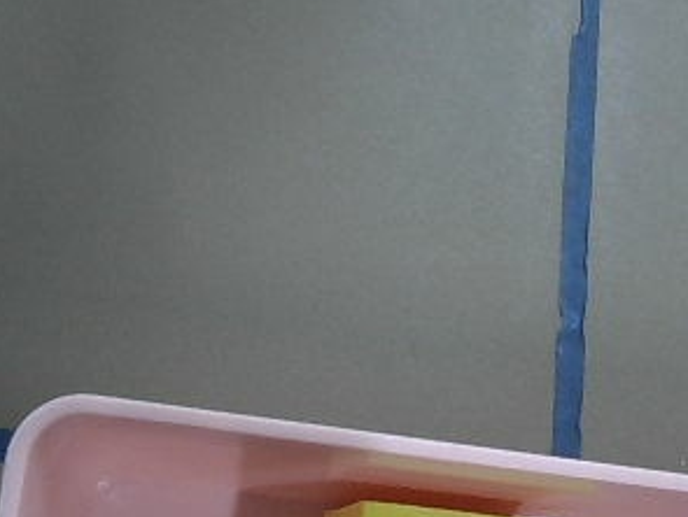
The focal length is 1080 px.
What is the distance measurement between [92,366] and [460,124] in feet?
0.47

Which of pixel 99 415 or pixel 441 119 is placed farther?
pixel 441 119

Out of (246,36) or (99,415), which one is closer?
(99,415)

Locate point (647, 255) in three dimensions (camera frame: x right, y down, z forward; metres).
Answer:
(0.103, -0.001, 0.367)

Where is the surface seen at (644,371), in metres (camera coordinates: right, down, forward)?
(0.100, 0.037, 0.357)

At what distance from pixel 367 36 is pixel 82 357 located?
5.58 inches

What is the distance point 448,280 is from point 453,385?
3.4cm

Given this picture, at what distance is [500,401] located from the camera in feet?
1.13

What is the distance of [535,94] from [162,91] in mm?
125

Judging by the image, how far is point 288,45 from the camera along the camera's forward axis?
36.4 centimetres

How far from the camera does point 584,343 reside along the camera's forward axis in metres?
0.36

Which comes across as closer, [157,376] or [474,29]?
[157,376]

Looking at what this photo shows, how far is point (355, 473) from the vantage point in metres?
0.27

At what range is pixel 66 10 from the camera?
354 millimetres

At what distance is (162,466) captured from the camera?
0.29 meters

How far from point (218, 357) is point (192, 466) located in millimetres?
54

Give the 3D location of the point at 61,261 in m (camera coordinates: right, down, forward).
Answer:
(-0.086, 0.001, 0.333)

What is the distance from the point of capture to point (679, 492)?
246mm

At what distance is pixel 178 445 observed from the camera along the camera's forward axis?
25.9 cm

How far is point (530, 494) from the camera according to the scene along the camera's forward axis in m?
0.27

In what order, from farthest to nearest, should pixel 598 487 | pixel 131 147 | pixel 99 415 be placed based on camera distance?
pixel 131 147 > pixel 598 487 > pixel 99 415

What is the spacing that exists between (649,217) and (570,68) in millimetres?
58

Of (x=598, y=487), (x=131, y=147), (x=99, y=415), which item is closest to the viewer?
(x=99, y=415)
